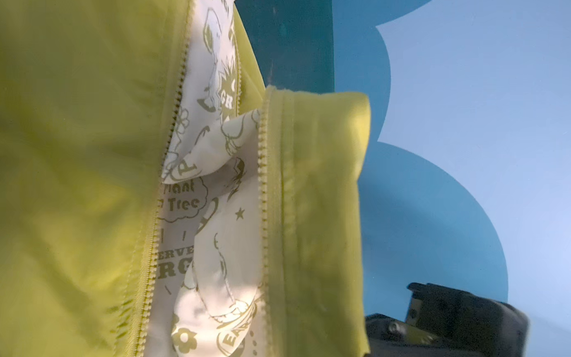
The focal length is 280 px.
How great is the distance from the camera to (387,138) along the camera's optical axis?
616 mm

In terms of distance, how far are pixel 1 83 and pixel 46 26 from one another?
2.7cm

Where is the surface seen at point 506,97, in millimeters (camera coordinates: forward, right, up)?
(529, 383, 129)

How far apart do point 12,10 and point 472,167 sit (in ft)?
2.155

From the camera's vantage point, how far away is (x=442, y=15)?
21.25 inches

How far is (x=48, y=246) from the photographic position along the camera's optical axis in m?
0.107

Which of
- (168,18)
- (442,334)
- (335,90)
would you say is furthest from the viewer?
(335,90)

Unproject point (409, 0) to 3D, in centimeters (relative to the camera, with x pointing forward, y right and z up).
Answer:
(55.3, 22.2, 29.9)

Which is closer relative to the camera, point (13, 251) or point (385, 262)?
point (13, 251)

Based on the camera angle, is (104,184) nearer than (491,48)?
Yes

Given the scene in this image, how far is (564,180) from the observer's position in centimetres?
51.9

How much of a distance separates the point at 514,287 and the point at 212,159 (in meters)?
0.698

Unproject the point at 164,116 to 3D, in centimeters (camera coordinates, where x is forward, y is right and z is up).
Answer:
(14.6, -6.5, 3.0)

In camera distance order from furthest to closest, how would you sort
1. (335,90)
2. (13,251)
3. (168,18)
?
(335,90)
(168,18)
(13,251)

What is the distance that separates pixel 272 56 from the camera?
0.376 metres

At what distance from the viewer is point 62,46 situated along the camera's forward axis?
0.113 metres

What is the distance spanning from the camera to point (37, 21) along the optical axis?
0.106 m

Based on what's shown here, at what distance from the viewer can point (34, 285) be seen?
0.102 m

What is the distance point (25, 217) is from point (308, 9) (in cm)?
48.4

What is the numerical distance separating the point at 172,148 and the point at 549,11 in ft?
2.046

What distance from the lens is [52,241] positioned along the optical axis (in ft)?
0.354
